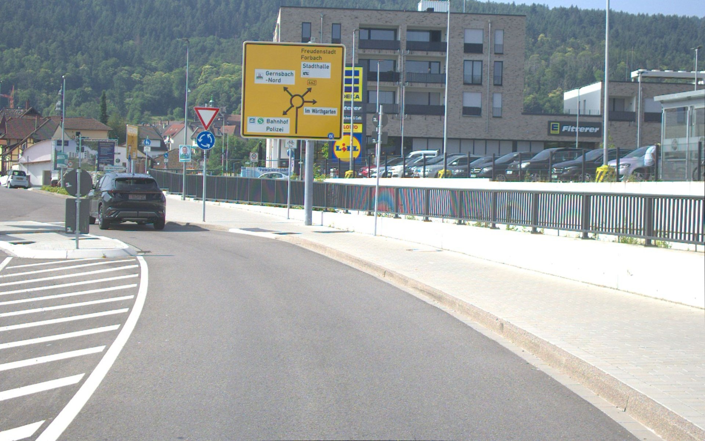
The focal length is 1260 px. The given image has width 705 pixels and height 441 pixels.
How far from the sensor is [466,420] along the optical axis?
28.1 feet

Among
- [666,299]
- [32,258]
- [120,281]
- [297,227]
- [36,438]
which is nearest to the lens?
[36,438]

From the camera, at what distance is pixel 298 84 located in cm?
3834

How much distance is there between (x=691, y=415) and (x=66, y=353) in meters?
5.92

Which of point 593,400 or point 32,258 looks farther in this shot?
point 32,258

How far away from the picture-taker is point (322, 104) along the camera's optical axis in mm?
38356

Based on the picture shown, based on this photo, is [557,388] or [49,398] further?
[557,388]

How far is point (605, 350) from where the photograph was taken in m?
11.4

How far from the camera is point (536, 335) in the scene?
12518 mm

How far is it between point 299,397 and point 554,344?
3418 mm

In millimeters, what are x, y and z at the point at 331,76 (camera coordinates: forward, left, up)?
(38342, 576, 4217)

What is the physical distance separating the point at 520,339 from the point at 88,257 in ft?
46.2

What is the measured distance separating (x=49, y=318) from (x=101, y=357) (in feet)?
11.7

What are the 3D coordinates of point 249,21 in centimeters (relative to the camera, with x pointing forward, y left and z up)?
(3796, 304, 582)

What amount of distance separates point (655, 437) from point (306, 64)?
3110 centimetres

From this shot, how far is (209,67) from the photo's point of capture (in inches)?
1501

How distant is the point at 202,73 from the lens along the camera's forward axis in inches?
1565

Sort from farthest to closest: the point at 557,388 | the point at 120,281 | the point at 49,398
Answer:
the point at 120,281, the point at 557,388, the point at 49,398

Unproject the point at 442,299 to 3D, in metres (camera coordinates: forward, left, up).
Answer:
(17.58, -1.29, -1.16)

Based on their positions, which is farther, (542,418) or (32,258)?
(32,258)

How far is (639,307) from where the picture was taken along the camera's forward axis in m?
15.5

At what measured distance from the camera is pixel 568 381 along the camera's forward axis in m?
10.4

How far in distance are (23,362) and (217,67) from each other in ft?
91.0
